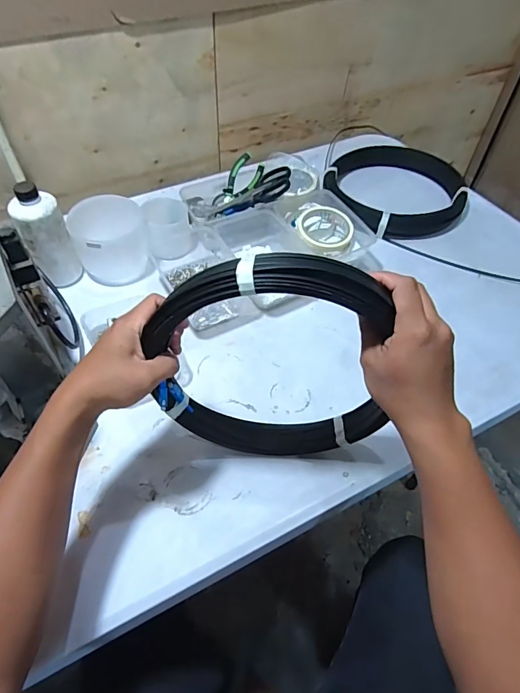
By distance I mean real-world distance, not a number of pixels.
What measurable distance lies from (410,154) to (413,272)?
0.362m

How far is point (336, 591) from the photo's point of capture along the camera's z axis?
41.40 inches

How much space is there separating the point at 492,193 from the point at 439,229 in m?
0.926

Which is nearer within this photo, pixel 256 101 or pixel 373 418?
pixel 373 418

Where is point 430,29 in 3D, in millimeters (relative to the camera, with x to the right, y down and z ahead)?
(422, -782, 1130)

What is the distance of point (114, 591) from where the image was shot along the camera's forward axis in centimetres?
41.3

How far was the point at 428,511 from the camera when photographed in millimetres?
353

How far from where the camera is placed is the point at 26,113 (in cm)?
81.6

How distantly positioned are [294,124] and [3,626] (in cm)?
117.3

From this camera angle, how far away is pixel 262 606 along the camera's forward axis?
1.008 meters

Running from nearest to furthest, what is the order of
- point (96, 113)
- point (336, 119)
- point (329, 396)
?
point (329, 396)
point (96, 113)
point (336, 119)

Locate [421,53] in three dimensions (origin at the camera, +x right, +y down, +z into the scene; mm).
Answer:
(416, -753, 1171)

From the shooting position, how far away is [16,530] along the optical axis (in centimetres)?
31.7

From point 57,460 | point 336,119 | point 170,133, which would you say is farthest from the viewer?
point 336,119

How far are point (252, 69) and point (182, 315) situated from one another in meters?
0.859

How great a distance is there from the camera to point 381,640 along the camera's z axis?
509mm

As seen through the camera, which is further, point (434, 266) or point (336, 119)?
point (336, 119)

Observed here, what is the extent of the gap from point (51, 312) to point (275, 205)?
434 mm

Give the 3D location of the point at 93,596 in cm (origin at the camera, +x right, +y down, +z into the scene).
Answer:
(-17.8, 26.9, 41.0)

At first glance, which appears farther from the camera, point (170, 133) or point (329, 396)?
point (170, 133)

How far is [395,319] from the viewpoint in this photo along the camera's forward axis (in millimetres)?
360

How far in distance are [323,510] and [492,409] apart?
0.285 metres

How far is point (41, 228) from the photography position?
63.9 cm
